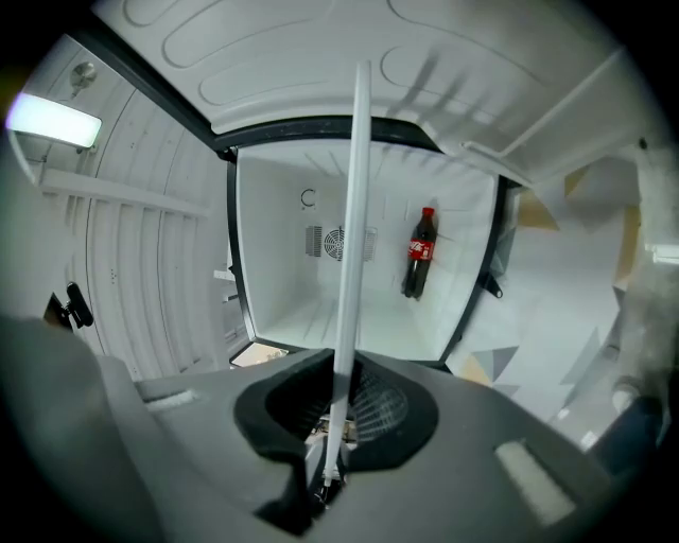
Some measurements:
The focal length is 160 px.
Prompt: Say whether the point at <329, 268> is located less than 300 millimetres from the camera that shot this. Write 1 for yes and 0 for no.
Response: 0

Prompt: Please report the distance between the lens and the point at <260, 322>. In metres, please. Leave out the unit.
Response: 0.334

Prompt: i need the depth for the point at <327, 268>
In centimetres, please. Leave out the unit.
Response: 48.1

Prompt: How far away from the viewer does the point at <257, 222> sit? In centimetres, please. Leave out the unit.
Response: 28.6

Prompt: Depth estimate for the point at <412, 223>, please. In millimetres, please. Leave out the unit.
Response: 408

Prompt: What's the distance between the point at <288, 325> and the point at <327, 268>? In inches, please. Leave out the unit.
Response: 7.8

